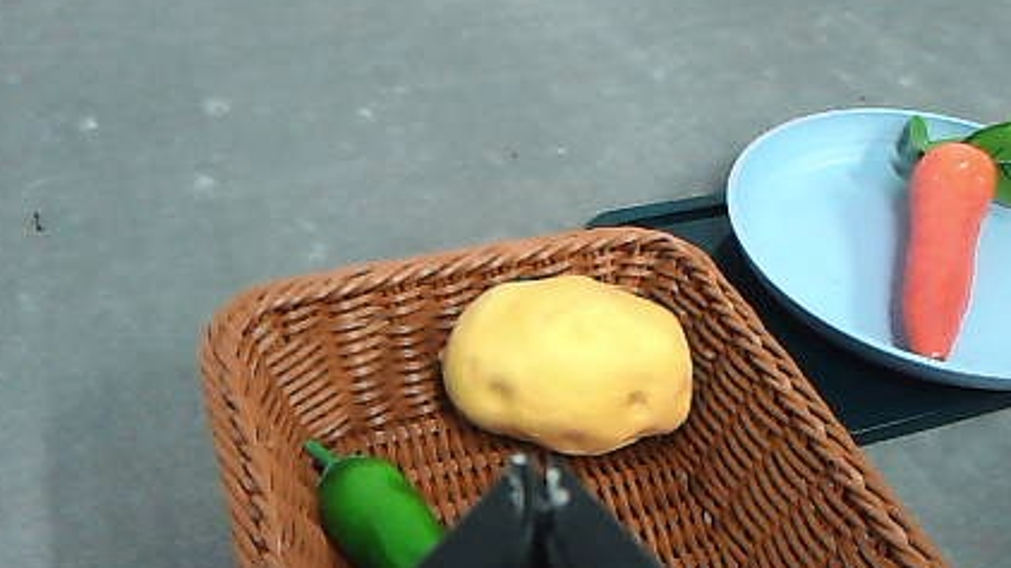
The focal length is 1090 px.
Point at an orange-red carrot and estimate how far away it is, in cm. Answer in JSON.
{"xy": [954, 173], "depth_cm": 54.4}
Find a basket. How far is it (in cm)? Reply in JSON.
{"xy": [763, 504], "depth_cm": 37.5}
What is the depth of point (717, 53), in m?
0.693
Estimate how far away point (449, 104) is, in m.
0.624
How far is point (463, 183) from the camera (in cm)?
56.4
